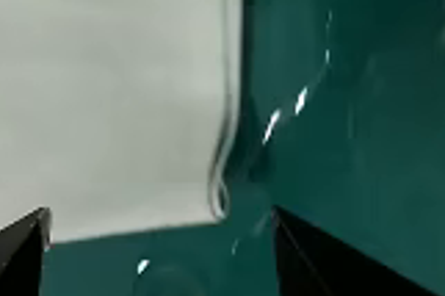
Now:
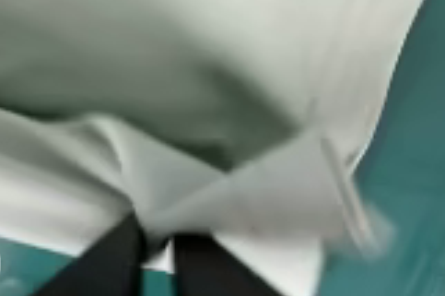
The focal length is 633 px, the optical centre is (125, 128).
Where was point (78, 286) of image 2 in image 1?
on the gripper
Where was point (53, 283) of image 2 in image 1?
on the gripper
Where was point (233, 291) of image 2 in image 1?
on the gripper
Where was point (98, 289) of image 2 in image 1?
on the gripper
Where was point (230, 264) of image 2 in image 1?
on the gripper
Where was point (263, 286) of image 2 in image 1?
on the gripper
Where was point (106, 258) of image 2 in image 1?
on the gripper
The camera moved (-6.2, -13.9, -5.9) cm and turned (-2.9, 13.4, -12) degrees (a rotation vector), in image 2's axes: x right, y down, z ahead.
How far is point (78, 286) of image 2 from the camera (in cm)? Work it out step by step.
In image 1: it moves with the camera, so can't triangulate
Estimated depth ≈ 12.0 cm
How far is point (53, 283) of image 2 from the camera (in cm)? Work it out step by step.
In image 1: it moves with the camera, so can't triangulate
Estimated depth ≈ 12.2 cm
